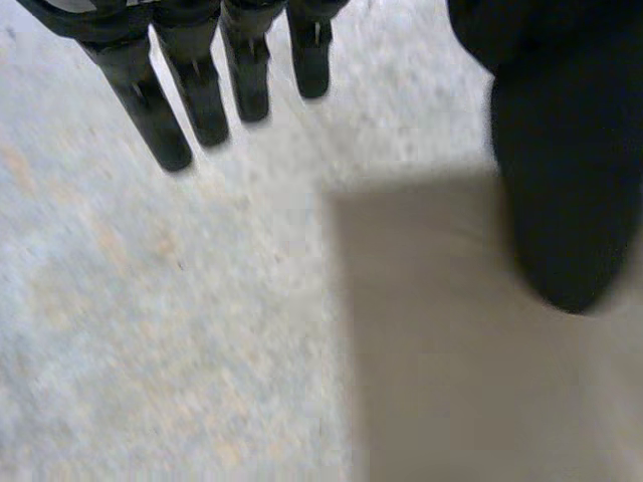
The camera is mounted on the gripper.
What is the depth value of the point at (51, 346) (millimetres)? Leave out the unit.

472

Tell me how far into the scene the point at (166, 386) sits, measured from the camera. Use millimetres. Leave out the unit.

482

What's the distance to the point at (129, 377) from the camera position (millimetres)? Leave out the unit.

478

